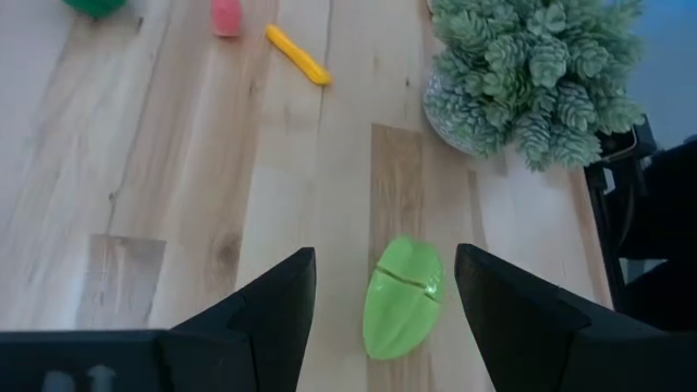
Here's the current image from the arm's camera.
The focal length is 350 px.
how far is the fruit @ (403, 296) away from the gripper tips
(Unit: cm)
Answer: ~11.1 centimeters
